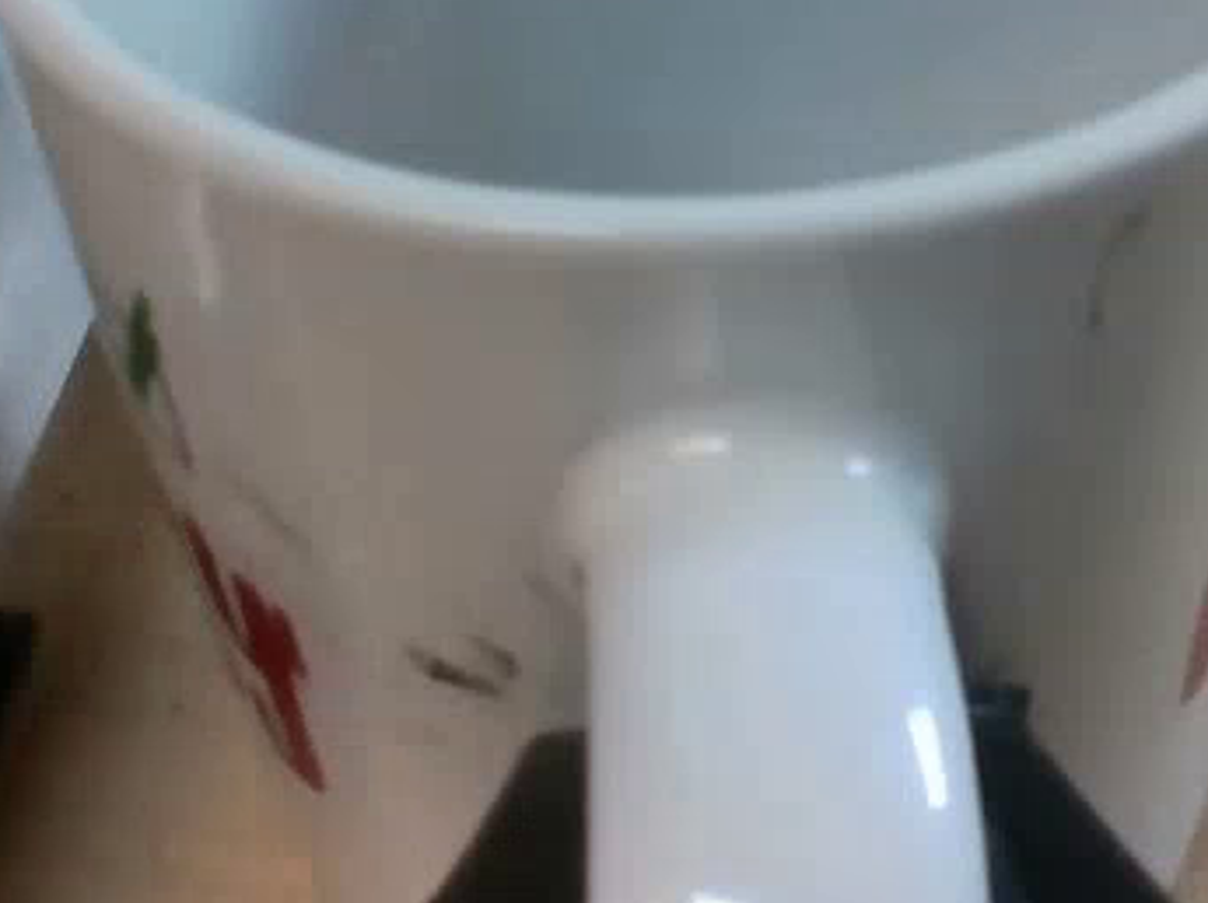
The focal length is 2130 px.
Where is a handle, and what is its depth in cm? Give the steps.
Position in the image: (786, 827)
Edge pixels: (590, 815), (975, 794)
Span in the image = √((975 − 590)² + (815 − 794)²) = 386 px
True span ≈ 1.6 cm
Depth = focal length × true span ÷ span in the image = 2130 × 1.6 ÷ 386 = 8.8 cm
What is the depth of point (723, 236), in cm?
9.9
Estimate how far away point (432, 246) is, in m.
0.097
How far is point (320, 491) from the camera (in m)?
0.114
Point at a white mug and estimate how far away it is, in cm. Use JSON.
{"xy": [709, 40], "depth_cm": 17.8}
